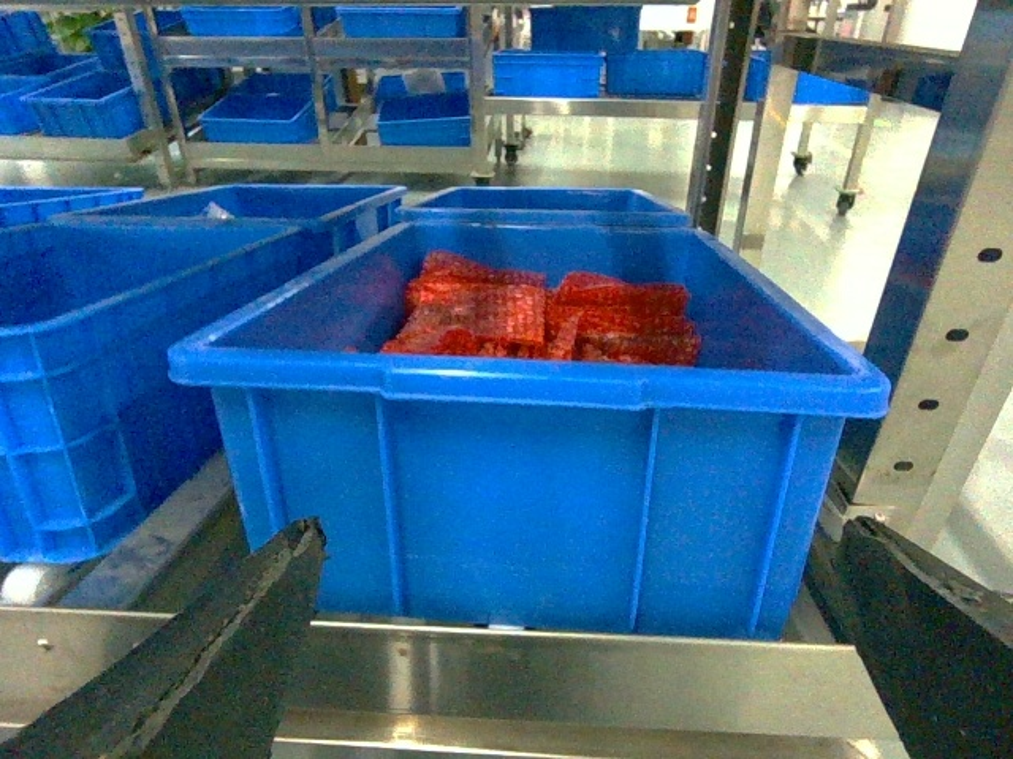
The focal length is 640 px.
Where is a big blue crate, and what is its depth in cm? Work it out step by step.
Location: (486, 490)
Edges: (218, 413), (838, 438)
Size in the image = √((838 − 218)² + (438 − 413)²) = 621 px
Actual size ≈ 30.7 cm
Depth = focal length × actual size ÷ size in the image = 640 × 30.7 ÷ 621 = 31.6 cm
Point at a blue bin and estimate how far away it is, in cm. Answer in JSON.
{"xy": [100, 435], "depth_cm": 41.5}
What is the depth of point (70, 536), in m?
0.412
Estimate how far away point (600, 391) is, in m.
0.290
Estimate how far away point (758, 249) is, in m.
0.978
